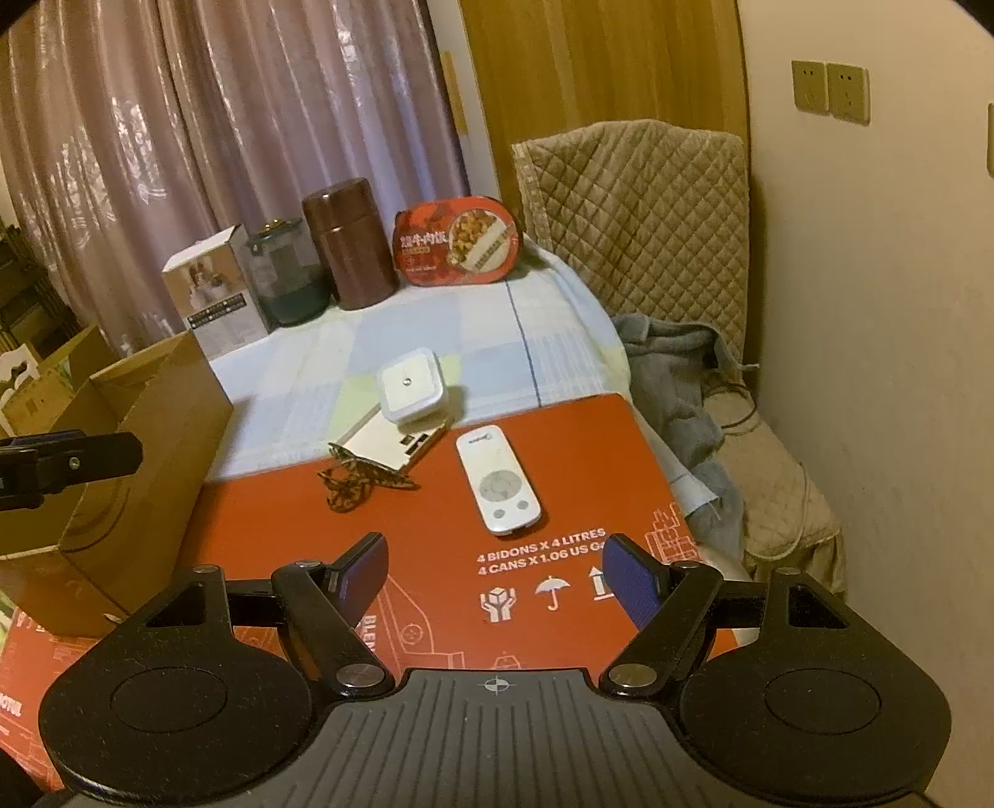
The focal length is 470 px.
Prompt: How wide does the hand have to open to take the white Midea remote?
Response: Roughly 42 mm.

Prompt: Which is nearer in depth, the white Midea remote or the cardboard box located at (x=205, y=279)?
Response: The white Midea remote.

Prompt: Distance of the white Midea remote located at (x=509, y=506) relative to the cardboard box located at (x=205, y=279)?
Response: Roughly 610 mm.

